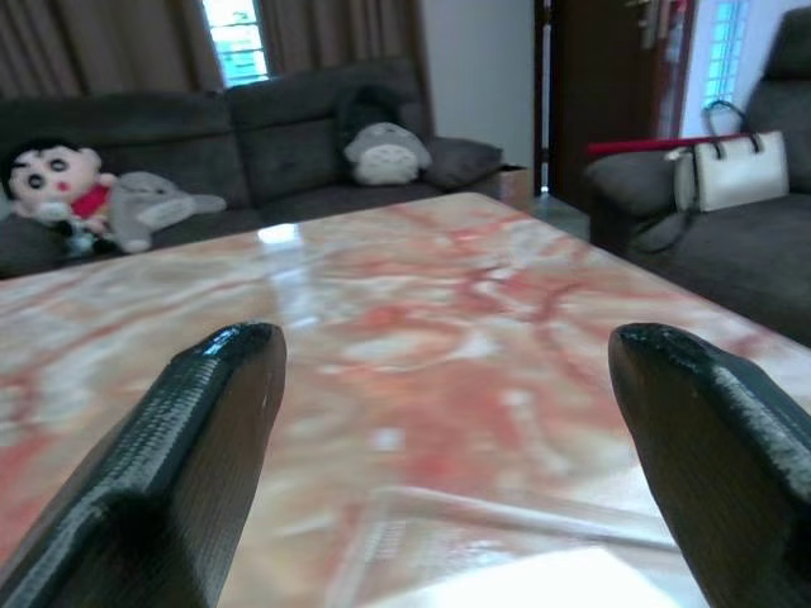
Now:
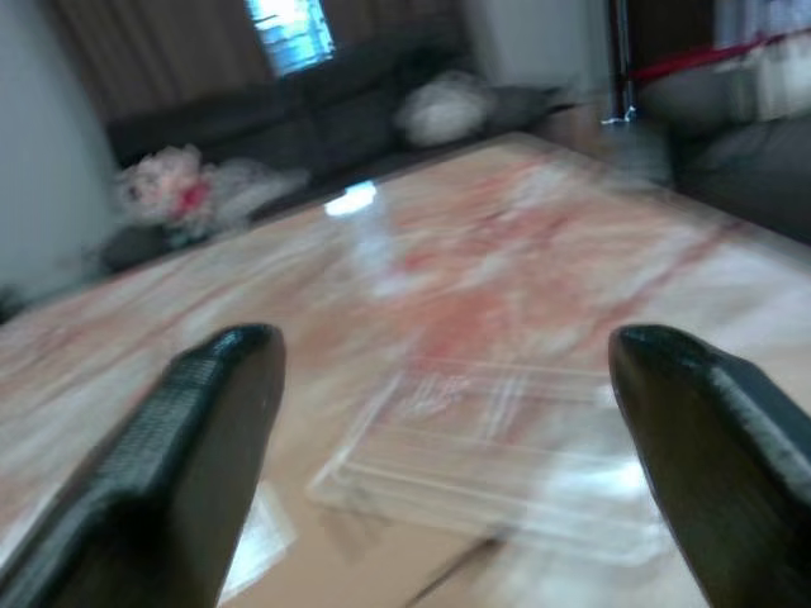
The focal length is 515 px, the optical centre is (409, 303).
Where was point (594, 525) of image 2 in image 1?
out of view
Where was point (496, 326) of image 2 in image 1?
[523, 415]
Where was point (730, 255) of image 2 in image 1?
[791, 355]
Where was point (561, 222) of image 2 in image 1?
[573, 289]
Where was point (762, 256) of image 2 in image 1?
out of view
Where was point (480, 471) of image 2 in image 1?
out of view
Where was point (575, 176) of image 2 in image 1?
[571, 238]
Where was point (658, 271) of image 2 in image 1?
hidden
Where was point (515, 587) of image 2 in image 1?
out of view
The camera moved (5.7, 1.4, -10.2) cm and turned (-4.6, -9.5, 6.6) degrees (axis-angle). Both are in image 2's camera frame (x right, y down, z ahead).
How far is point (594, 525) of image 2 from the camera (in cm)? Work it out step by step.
In image 1: out of view, so can't triangulate
Depth ≈ 23.5 cm
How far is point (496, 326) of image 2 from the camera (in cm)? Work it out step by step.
In image 1: (523, 415)
Lens distortion: small
Without the rotation = (523, 415) rotated by (4.6, 9.5, -6.6) degrees = (625, 358)
Parallax in x = 625 - 496 = 129 px
Pixels from centre = 625 - 409 = 216 px
Depth = (focal length · move right - pixels from centre · move ahead) / parallax = (515 · 5.7 - 216 · (-10.2)) / 129 = (2935.5 - (-2203.2)) / 129 = 5138.7 / 129 = 39.8 cm
